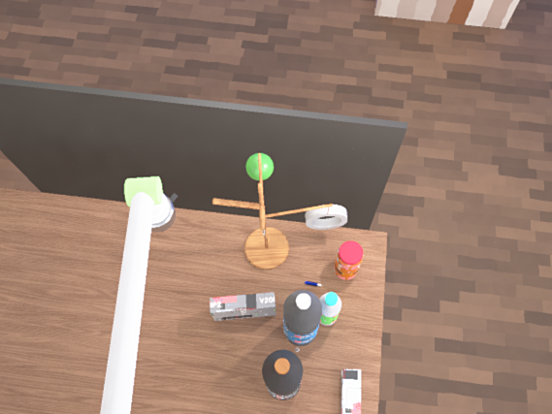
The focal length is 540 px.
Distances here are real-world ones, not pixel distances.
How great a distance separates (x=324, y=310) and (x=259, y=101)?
5.083ft

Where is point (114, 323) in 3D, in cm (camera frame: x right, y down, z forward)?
(-25.6, 18.5, 87.0)

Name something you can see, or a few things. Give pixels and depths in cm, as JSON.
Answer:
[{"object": "bottle", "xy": [282, 374], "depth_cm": 109.0}, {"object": "jar", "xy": [348, 260], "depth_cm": 133.9}, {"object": "ball", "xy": [255, 167], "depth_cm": 124.9}]

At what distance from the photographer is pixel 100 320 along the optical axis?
1.439 m

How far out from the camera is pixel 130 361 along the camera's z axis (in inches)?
32.88

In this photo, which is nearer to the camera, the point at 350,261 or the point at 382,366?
the point at 350,261

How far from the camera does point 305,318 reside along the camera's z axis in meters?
1.164

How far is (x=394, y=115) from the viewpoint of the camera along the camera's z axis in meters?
2.581

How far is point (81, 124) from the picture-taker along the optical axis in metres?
1.668

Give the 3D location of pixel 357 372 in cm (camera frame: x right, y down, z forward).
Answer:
(20.3, 41.3, 133.0)

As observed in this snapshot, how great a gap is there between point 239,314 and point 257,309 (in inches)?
2.38

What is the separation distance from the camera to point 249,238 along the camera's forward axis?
150.8 cm

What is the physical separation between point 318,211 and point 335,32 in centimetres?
176.9

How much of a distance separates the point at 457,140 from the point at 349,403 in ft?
5.284

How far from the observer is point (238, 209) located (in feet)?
6.964

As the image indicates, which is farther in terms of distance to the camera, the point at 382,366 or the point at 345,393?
the point at 382,366

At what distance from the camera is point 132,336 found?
0.856m
